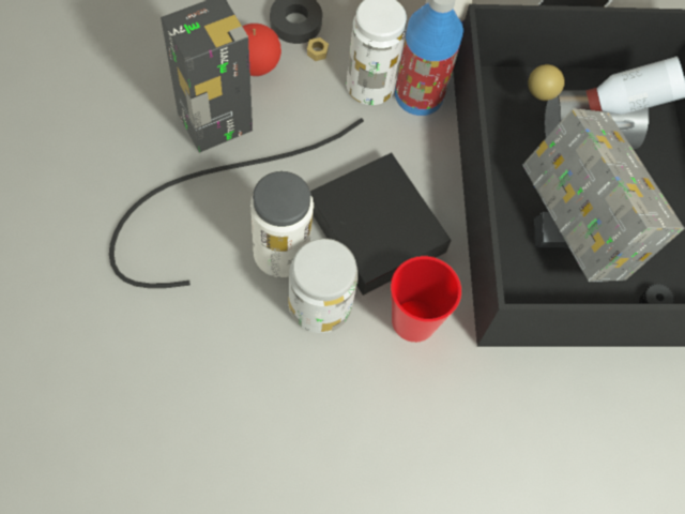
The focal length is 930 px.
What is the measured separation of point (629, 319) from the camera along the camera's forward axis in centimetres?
100.7

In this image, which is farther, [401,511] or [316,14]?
[316,14]

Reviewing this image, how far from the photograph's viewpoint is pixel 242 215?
3.711 ft

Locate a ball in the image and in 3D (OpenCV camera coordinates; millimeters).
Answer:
(546, 82), at (246, -210, 1121)

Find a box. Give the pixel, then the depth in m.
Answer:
(378, 220), 1.100 m

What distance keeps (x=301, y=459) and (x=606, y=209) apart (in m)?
0.428

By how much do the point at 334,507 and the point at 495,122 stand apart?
53.2 centimetres

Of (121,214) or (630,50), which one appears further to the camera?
(630,50)

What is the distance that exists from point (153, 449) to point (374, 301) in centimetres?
30.1

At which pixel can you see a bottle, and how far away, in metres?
[639, 88], 1.085 metres

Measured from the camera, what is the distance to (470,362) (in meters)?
1.071

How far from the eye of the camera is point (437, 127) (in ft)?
3.940

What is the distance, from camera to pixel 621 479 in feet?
3.367

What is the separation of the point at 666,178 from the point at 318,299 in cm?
50.6

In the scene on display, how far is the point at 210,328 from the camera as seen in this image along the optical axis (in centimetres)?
106.9

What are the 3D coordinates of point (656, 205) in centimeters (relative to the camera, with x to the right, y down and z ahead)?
(33.7, -5.6, 99.6)

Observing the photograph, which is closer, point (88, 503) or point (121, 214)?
point (88, 503)

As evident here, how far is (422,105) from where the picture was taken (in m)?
1.185

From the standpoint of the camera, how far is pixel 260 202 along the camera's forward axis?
974 mm

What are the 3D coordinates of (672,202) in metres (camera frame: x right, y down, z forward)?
(0.417, -0.068, 1.173)
